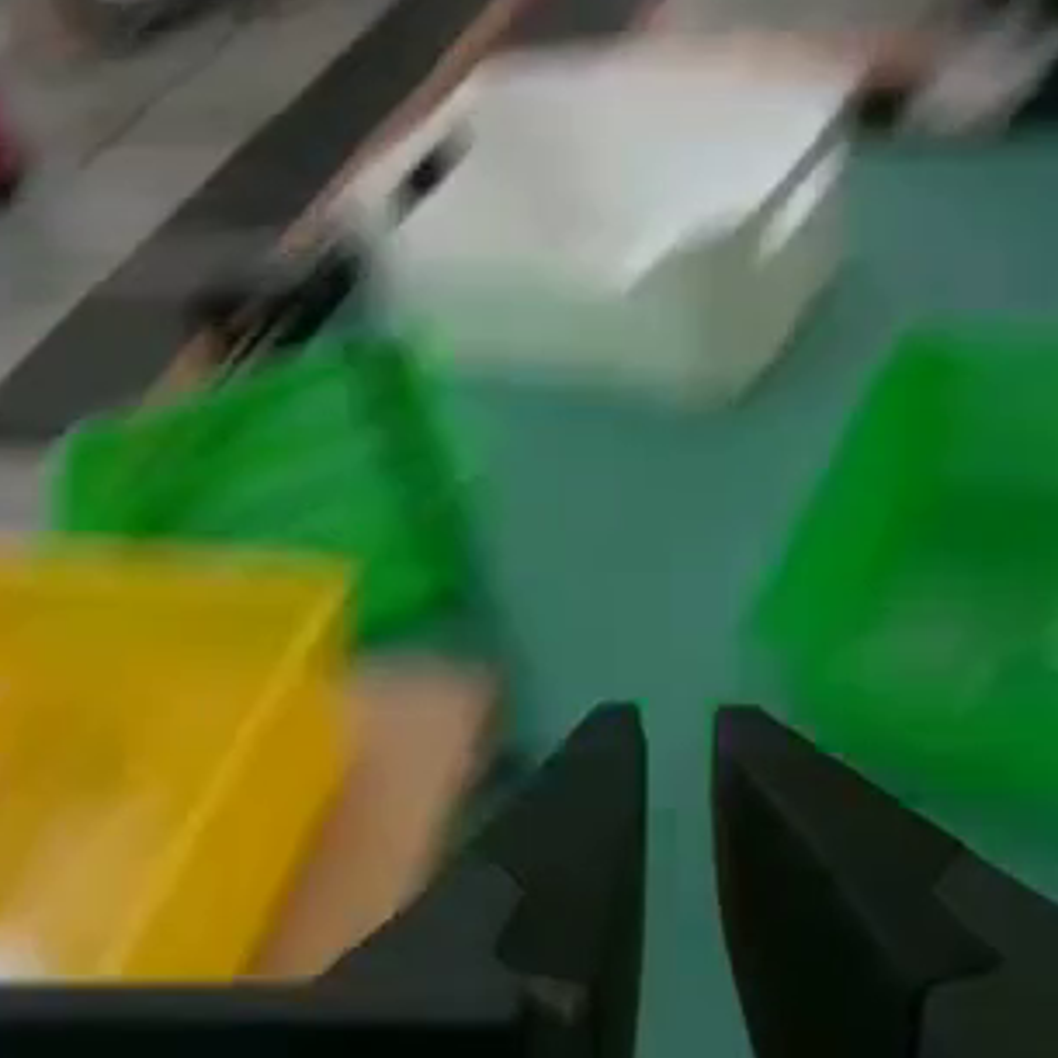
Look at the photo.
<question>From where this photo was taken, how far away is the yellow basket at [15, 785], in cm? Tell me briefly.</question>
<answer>From where the picture was taken, the yellow basket at [15, 785] is about 33.5 cm away.</answer>
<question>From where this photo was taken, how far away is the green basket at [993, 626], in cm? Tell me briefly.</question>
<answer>From where the picture was taken, the green basket at [993, 626] is about 34.5 cm away.</answer>
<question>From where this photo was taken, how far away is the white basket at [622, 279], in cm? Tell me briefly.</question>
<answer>From where the picture was taken, the white basket at [622, 279] is about 42.3 cm away.</answer>
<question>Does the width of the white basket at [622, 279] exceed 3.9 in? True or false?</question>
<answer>true</answer>
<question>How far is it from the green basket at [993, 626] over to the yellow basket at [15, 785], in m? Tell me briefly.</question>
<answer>From the green basket at [993, 626] to the yellow basket at [15, 785] it is 0.301 m.</answer>
